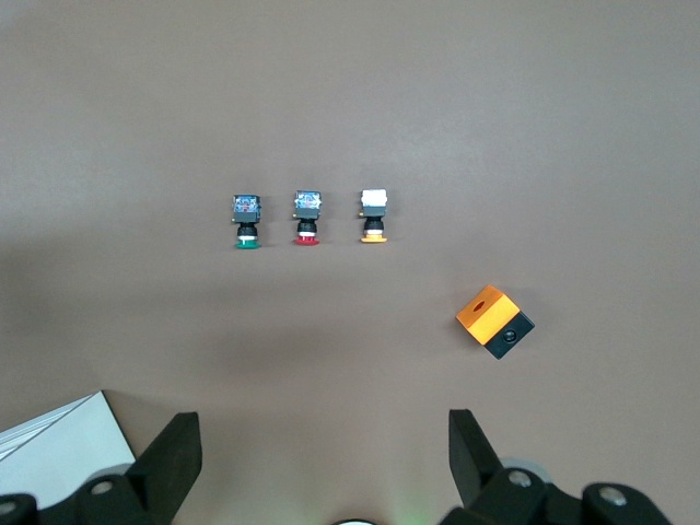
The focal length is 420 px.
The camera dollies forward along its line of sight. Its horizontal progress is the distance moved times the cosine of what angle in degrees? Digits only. 82
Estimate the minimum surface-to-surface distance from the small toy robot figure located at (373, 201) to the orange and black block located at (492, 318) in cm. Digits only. 16
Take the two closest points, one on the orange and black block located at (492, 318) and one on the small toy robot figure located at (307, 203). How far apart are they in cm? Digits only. 24
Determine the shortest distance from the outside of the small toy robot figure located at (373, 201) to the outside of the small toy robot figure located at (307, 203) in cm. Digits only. 6
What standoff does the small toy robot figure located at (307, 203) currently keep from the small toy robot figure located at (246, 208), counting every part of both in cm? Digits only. 5
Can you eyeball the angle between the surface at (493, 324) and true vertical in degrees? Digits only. 85
